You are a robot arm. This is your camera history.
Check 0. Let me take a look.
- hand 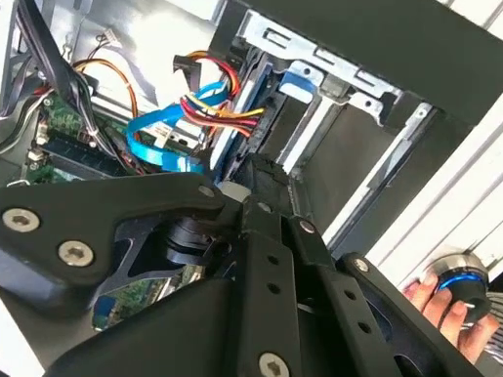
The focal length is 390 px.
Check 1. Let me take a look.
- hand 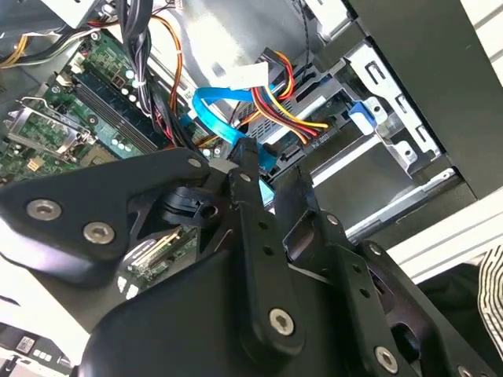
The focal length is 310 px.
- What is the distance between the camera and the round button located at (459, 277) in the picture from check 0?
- Somewhere near 44 cm.
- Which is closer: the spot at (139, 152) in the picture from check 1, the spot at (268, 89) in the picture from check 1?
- The spot at (268, 89) in the picture from check 1, it seems.
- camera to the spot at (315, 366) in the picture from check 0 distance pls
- Its depth is about 8 cm.
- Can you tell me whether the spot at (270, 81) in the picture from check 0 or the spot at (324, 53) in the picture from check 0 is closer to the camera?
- Pretty sure it's the spot at (324, 53) in the picture from check 0.
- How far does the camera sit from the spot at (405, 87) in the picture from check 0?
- Approximately 18 cm.
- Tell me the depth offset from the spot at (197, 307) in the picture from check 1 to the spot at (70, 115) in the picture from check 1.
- Approximately 26 cm.
